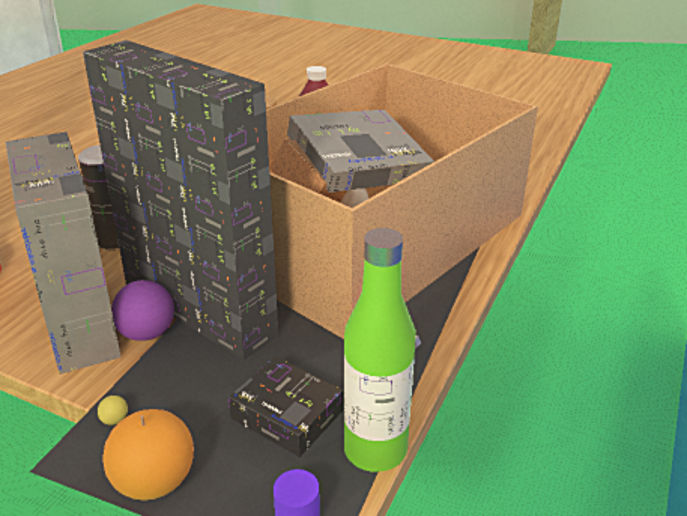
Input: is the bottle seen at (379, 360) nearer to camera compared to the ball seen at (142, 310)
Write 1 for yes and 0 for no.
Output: 1
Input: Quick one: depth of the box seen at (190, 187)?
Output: 0.701 m.
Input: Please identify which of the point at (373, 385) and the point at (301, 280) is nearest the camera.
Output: The point at (373, 385).
